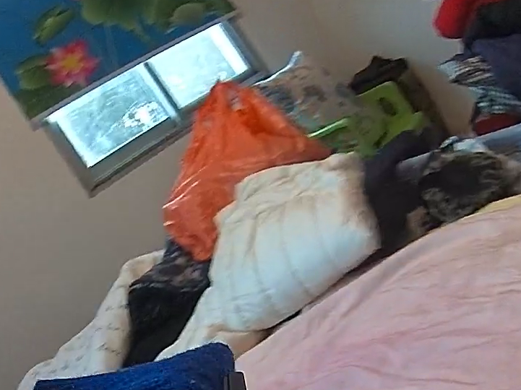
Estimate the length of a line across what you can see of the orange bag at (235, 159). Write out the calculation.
True size ~ 35.6 cm
Edge pixels: (168, 234), (279, 111)
Size in pixels = sqrt((279 - 168)**2 + (234 - 111)**2) = 166 px
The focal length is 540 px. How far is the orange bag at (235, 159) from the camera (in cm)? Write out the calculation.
Distance from the camera = focal length * true size / size in pixels = 540 * 35.6 / 166 = 115.8 cm
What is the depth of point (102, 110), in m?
2.209
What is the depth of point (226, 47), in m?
2.480
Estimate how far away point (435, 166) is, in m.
0.786
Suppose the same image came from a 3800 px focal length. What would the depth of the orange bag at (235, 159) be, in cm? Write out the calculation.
Distance from the camera = focal length * true size / size in pixels = 3800 * 35.6 / 166 = 814.9 cm
